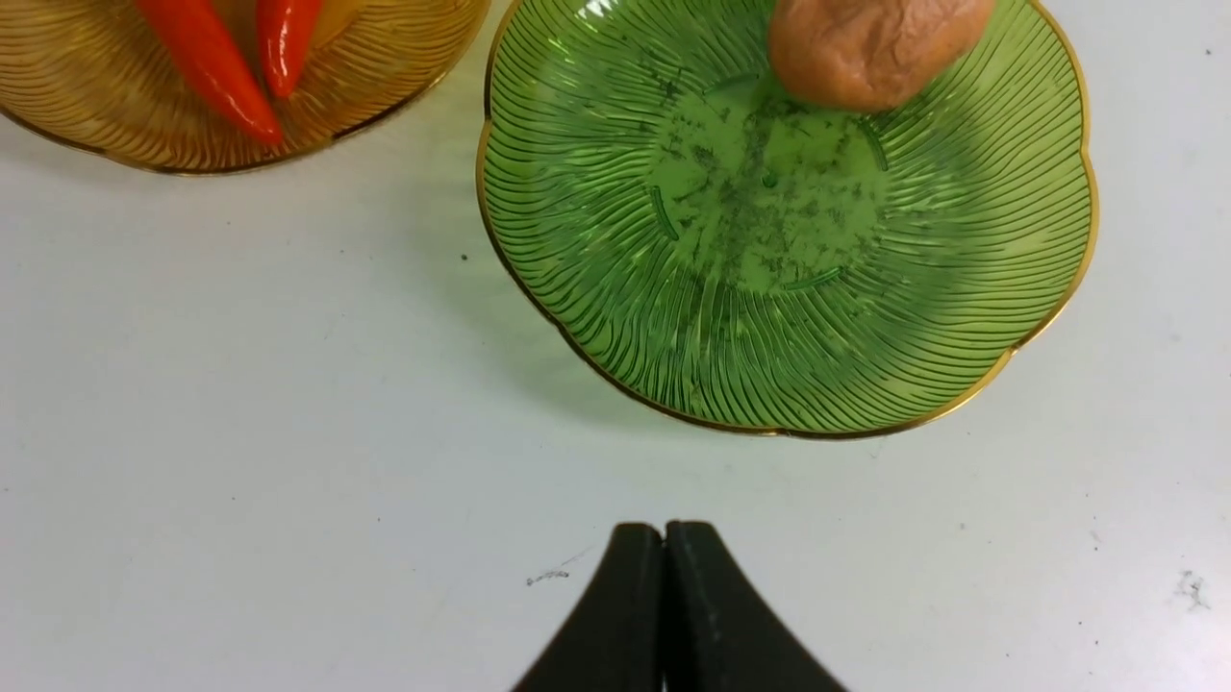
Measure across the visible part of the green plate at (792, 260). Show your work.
Physical size: about 24.4 cm
Opposite edges: (485, 218), (1095, 218)
Size in the image = 1095 - 485 = 610 px
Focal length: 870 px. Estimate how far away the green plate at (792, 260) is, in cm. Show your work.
Distance = focal length * physical size / size in the image = 870 * 24.4 / 610 = 34.8 cm
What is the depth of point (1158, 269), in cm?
38.6
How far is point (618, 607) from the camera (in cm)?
9.1
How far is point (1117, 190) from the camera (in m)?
0.396
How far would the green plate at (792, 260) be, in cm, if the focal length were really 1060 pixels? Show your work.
Distance = focal length * physical size / size in the image = 1060 * 24.4 / 610 = 42.4 cm
